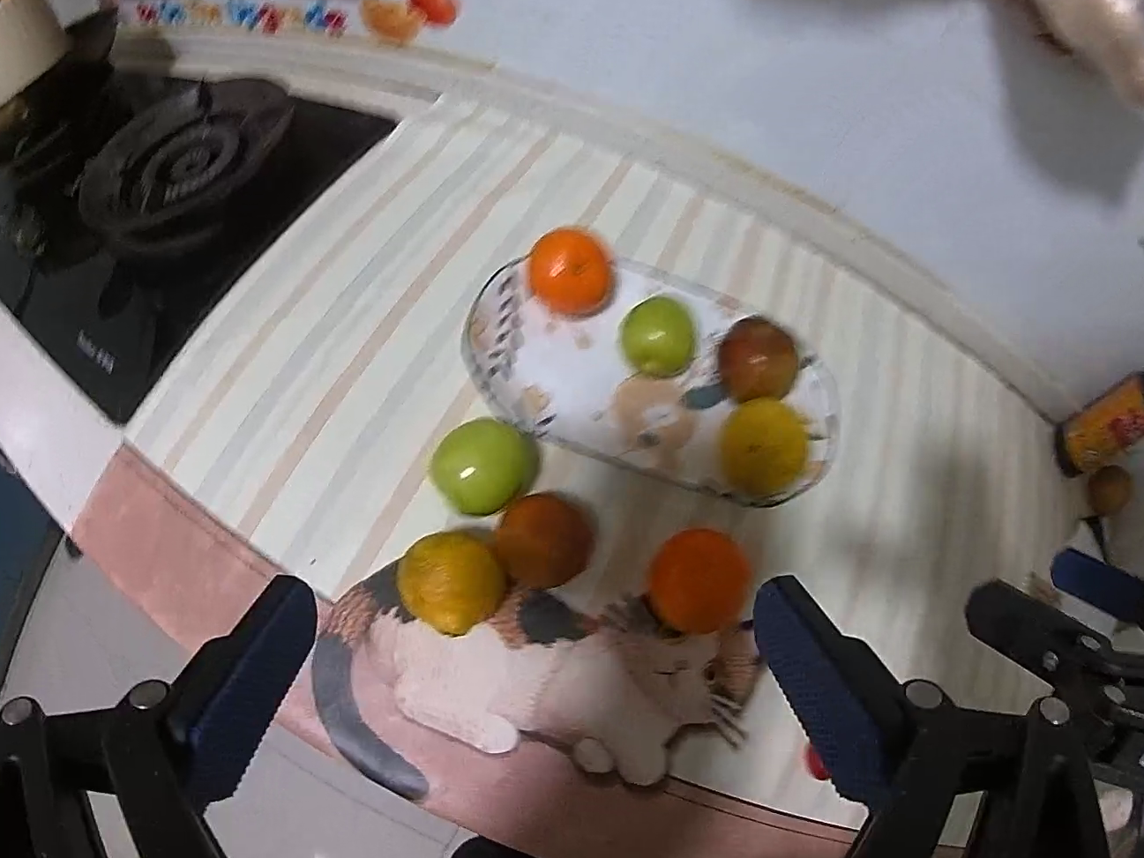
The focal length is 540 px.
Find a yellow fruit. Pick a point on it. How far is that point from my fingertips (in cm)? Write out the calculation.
Where the fingertips would meet: pixel (531, 563), depth ≈ 13.1 cm
Yellow fruit: pixel (452, 588), depth ≈ 26.9 cm
Forward = object depth - fingertip depth = 26.9 - 13.1 = 13.8 cm
Right of the fingertips ≈ -4.2 cm
Down from the fingertips ≈ 5.1 cm
Total distance = √(forward² + right² + down²) = √(13.8² + (-4.2)² + 5.1²) = 15.3 cm
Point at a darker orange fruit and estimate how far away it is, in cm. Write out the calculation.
Pixel: (570, 266)
Opposite edges: (571, 227), (571, 316)
Size in the image = 316 - 227 = 89 px
Actual size ≈ 6.2 cm
Distance = focal length · actual size / size in the image = 540 · 6.2 / 89 = 37.6 cm
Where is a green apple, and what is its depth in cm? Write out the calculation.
Pixel: (658, 330)
Opposite edges: (657, 295), (657, 376)
Size in the image = 376 - 295 = 81 px
Actual size ≈ 5.5 cm
Distance = focal length · actual size / size in the image = 540 · 5.5 / 81 = 36.7 cm
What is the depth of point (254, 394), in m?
0.36
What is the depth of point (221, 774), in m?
0.06
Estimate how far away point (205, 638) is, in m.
0.29
